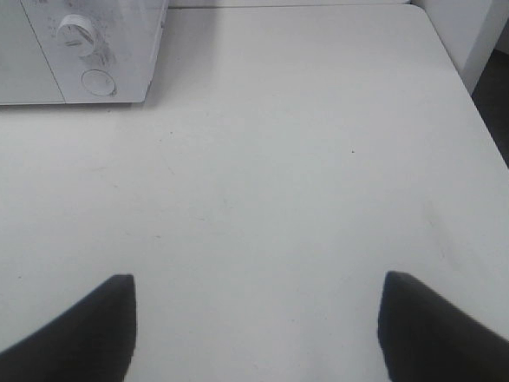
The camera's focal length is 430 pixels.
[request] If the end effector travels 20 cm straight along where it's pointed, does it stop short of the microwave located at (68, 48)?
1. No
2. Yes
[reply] 2
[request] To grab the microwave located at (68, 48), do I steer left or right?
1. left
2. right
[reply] 1
